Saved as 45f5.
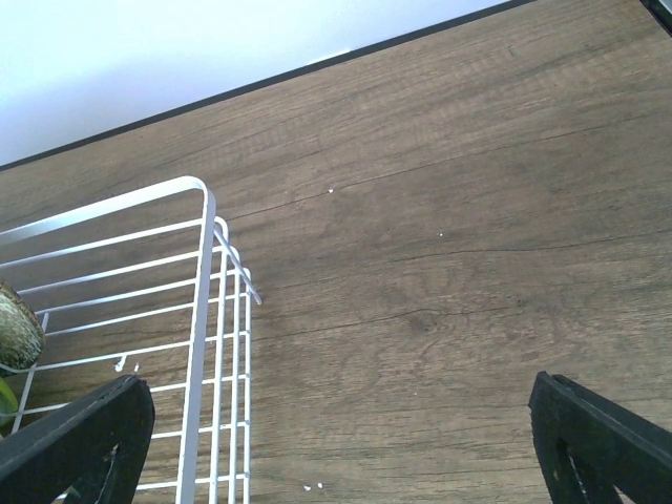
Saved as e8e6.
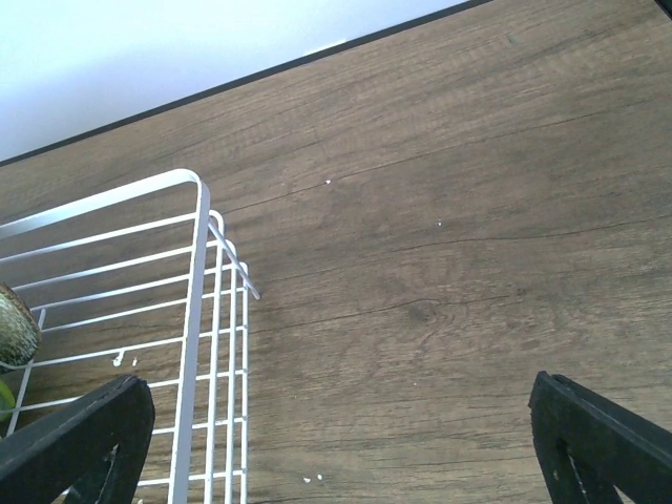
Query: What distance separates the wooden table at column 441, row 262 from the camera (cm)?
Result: 29.1 cm
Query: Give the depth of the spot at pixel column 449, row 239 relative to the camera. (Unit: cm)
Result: 29.7 cm
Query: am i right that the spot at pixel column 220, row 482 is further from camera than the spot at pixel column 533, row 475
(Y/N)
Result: Y
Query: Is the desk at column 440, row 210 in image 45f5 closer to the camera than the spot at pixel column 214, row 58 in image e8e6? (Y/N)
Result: Y
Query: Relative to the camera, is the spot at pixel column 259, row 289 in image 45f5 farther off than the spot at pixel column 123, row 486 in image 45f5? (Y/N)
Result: Y
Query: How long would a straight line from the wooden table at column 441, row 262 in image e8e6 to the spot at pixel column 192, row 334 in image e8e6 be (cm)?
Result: 17.7 cm
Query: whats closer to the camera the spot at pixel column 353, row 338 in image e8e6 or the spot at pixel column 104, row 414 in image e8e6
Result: the spot at pixel column 104, row 414 in image e8e6
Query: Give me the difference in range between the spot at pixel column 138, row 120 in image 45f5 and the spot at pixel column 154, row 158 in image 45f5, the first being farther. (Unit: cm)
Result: 7.1 cm
